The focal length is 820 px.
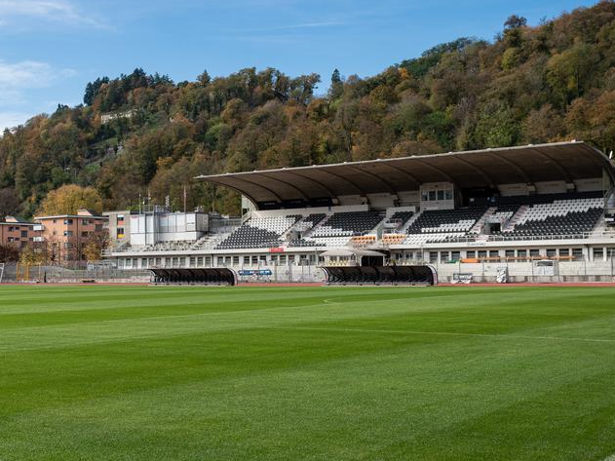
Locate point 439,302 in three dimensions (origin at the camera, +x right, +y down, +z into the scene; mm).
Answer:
(4036, 2281, 27194)

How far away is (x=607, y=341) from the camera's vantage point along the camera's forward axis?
15342 millimetres

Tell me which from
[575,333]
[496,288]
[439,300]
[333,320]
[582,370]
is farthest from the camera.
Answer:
[496,288]

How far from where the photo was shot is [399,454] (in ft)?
21.5

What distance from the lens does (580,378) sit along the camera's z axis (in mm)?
10803

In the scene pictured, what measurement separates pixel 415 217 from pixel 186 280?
86.0 feet

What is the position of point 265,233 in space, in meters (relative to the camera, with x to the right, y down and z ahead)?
(-4.13, 0.29, 79.52)

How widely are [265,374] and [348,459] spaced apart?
4492 millimetres

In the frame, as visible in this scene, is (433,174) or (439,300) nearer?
(439,300)

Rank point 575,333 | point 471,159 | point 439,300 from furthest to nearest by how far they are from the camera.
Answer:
point 471,159
point 439,300
point 575,333

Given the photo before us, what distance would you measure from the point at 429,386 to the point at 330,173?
65592 millimetres

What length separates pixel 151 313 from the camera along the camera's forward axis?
72.7ft

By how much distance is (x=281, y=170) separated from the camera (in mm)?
74446

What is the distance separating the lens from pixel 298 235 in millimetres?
77441

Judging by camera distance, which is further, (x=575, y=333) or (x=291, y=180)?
(x=291, y=180)

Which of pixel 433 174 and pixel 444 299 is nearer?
pixel 444 299

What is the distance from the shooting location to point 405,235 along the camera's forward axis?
71014 millimetres

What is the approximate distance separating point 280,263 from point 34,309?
51.5 meters

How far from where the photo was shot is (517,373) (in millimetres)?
11094

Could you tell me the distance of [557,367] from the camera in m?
11.7

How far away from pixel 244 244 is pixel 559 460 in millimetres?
72910

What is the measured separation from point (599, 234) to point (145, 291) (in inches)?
1504

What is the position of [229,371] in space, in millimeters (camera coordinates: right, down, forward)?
(-1043, 1879, 10921)
